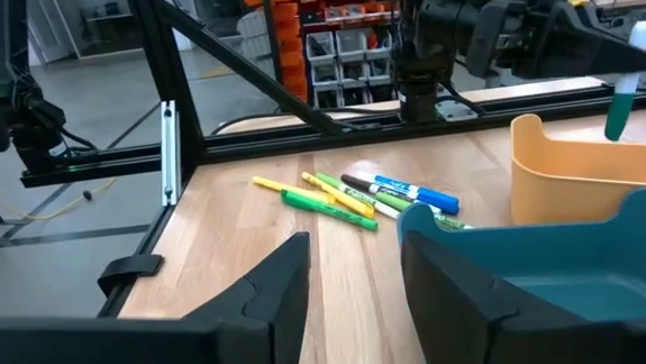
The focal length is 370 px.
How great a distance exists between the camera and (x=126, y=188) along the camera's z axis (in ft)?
7.503

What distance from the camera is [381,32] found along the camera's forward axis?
205.4cm

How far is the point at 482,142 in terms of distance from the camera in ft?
1.715

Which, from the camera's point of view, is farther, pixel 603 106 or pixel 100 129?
pixel 100 129

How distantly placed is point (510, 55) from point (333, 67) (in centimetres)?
193.2

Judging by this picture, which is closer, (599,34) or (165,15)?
(599,34)

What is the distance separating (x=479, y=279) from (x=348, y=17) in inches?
84.92

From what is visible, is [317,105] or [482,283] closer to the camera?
[482,283]

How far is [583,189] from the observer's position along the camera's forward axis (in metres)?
0.280

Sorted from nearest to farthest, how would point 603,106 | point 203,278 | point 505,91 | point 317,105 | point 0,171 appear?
point 203,278 < point 603,106 < point 505,91 < point 317,105 < point 0,171

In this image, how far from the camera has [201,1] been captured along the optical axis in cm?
483.9

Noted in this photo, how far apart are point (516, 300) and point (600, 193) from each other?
277 mm

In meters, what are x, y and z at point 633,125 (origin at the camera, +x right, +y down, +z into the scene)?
(0.439, -0.080, 0.512)

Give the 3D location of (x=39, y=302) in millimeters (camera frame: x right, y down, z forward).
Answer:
(-1199, 511, 1492)

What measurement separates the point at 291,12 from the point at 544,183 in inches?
88.73

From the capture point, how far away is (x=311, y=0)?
2.117 meters

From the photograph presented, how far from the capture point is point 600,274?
28.7 cm

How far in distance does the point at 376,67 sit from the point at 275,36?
730 mm

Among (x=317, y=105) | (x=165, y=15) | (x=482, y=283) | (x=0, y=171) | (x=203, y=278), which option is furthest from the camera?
(x=0, y=171)

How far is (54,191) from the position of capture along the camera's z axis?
235.2 cm

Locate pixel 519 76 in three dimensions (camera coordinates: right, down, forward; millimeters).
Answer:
(167, -89, 307)

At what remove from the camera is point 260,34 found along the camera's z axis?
7.857ft

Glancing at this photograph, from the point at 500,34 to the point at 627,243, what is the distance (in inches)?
7.28
